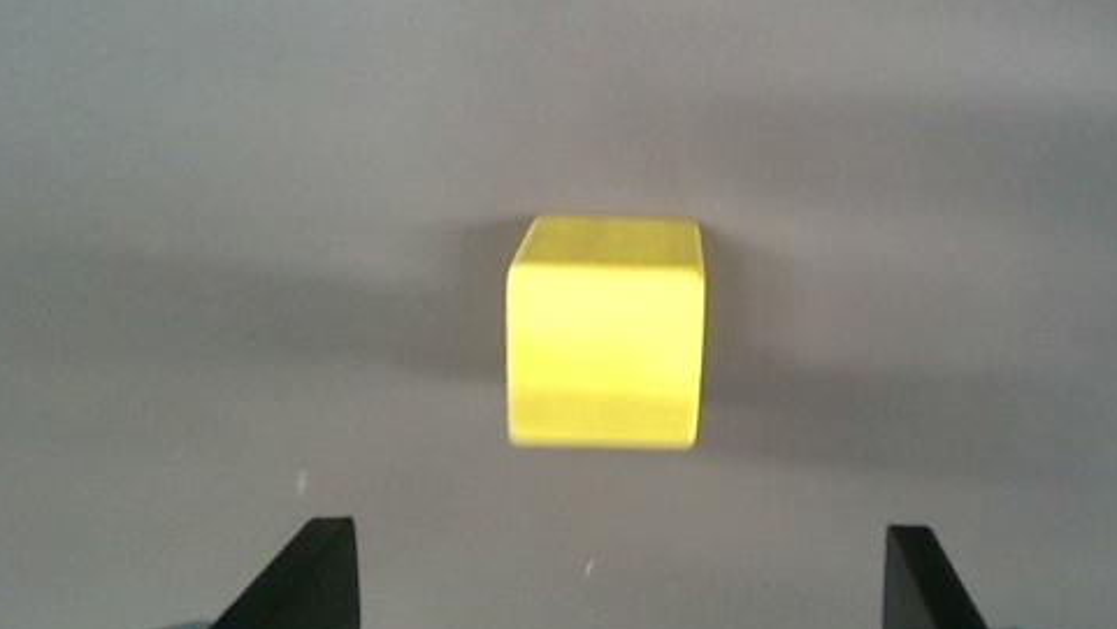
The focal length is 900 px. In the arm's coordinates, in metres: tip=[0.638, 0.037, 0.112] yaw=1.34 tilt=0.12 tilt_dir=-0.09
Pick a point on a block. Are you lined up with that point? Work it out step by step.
Block: at (607, 333)
Going straight down, the gripper lands at: (638, 387)
Gap right in the image ~ -0.008 m
Gap up in the image ~ 0.016 m
Image right, in the arm's axes = (cos(yaw), sin(yaw)) = (cos(1.34), sin(1.34)) = (0.229, 0.973)
Image up, in the arm's axes = (-sin(yaw), cos(yaw)) = (-0.973, 0.229)
Move = gap right * image right + gap up * image up = -0.008 * (0.229, 0.973) + 0.016 * (-0.973, 0.229) = (-0.017, -0.004) m
New position = tip + move = (0.638, 0.037) + (-0.017, -0.004) = (0.621, 0.033) m
Length of the move = sqrt((-0.017)**2 + (-0.004)**2) = 0.017 m
Lined up (within 0.02 m)? 0.017 < 0.02, so yes
